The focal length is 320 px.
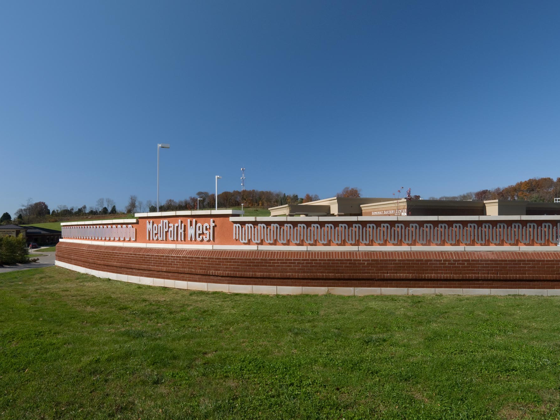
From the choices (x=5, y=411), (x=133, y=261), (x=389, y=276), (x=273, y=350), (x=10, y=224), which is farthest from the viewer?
(x=10, y=224)

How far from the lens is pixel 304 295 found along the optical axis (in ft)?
27.1

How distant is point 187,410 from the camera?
3.11 meters

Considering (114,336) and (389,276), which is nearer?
(114,336)

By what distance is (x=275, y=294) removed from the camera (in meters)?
8.50

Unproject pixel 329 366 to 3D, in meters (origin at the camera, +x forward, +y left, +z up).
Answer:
(3.96, -0.61, -1.93)

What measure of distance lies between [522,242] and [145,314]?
9.32 metres

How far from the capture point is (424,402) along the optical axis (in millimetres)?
3198

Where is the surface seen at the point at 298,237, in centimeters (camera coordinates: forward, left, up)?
(878, -50, -77)

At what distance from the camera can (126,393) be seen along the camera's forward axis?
3394mm

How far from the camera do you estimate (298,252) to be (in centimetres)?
866

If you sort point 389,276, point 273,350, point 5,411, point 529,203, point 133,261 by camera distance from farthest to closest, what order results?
point 529,203 > point 133,261 > point 389,276 > point 273,350 > point 5,411

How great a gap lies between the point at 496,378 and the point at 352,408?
178 cm

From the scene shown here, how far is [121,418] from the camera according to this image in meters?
2.99

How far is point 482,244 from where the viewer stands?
8398 millimetres

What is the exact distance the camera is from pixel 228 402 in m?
3.24

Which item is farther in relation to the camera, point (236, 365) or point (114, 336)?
point (114, 336)

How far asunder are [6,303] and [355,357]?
8605 mm

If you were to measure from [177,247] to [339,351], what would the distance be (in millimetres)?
6950

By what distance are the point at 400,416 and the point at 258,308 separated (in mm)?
4196

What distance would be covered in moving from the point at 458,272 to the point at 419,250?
1.03m

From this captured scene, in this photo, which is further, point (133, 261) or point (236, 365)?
point (133, 261)

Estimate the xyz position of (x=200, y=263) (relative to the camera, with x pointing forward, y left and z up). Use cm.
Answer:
(919, 230, -154)
